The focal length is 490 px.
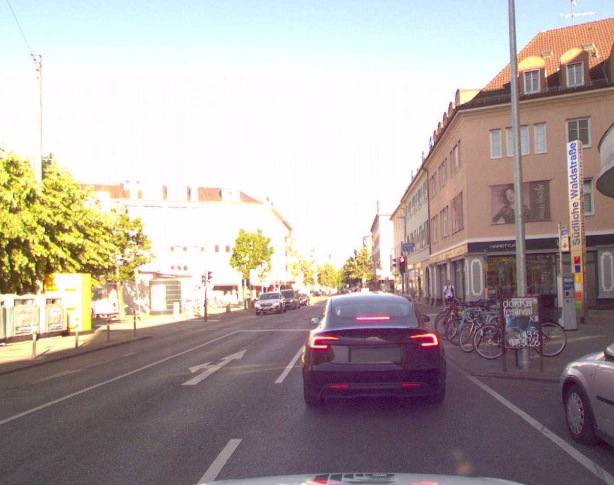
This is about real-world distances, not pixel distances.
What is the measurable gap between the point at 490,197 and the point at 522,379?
2055cm

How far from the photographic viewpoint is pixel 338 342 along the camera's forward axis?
571 cm

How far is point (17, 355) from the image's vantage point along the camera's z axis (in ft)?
46.9

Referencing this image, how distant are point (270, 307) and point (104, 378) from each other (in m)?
25.1

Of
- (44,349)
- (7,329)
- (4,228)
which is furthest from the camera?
(4,228)

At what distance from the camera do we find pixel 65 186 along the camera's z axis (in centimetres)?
2222

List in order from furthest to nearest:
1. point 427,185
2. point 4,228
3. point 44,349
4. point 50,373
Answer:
point 427,185 → point 4,228 → point 44,349 → point 50,373

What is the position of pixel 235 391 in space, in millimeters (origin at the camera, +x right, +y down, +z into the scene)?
(-1045, 2234, 7418)

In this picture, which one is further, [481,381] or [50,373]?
[50,373]

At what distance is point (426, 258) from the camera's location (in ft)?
134

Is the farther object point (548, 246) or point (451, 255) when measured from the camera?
point (451, 255)

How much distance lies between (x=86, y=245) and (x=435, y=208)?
79.6 feet

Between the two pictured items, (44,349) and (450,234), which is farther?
(450,234)

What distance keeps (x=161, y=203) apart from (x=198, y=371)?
75902 millimetres

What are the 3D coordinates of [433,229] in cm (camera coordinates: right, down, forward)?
(1001, -91, 3826)

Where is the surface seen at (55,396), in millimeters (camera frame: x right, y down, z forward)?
(-3923, 2427, 8005)

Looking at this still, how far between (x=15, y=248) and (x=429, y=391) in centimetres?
1717

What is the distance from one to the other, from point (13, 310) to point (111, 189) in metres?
71.3

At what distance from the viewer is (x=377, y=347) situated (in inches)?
226

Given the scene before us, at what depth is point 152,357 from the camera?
1264 centimetres

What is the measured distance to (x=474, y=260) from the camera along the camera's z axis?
26.4 meters

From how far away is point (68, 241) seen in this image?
2036 centimetres

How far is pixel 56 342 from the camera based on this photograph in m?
17.7
